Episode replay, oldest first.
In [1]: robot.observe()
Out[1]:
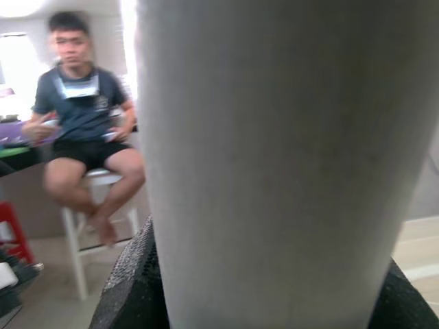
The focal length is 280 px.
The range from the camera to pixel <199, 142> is 4.9 centimeters.
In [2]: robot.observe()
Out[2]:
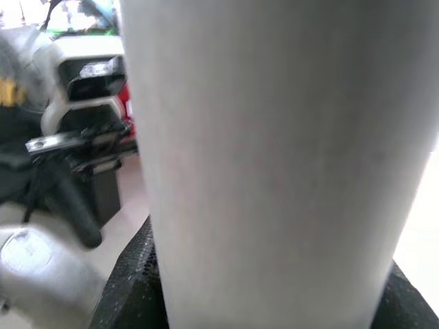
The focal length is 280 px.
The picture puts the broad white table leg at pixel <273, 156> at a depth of 4.4 centimeters.
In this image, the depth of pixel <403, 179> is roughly 4.9 centimeters.
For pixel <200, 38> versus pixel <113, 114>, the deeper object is pixel <113, 114>.
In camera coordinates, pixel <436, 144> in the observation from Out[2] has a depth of 5.0 centimeters.
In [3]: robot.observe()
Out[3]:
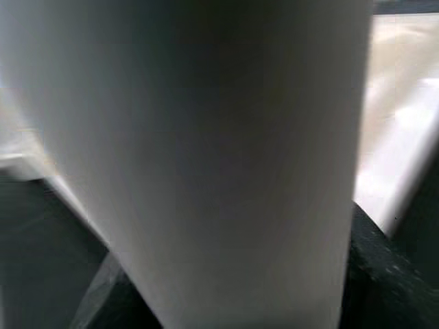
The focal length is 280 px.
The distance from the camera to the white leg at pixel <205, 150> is 4.9 centimeters.
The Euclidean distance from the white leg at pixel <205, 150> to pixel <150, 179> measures 1.2 centimeters.
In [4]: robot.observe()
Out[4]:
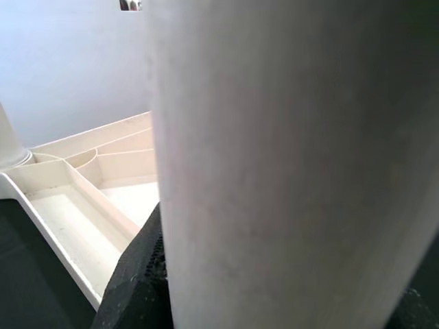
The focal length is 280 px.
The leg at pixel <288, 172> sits 4.7 centimeters from the camera.
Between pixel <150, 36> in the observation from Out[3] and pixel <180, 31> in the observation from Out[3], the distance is 0.5 centimeters.
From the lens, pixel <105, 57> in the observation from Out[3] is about 4.6 centimeters away.
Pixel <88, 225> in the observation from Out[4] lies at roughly 28.2 centimeters from the camera.
